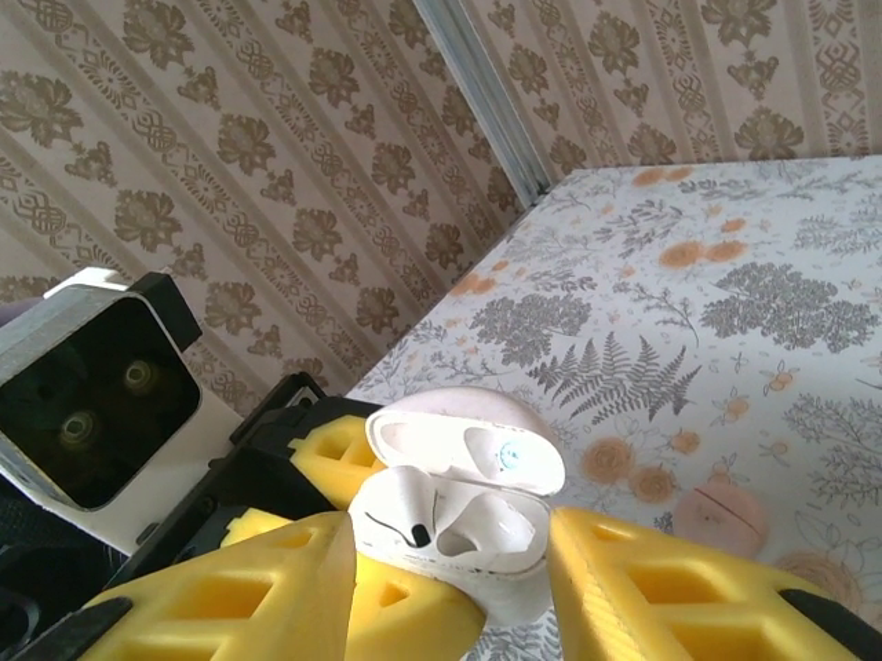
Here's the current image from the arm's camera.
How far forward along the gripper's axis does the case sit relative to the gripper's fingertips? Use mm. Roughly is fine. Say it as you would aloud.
fifteen millimetres
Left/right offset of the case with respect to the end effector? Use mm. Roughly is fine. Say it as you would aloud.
right by one millimetre
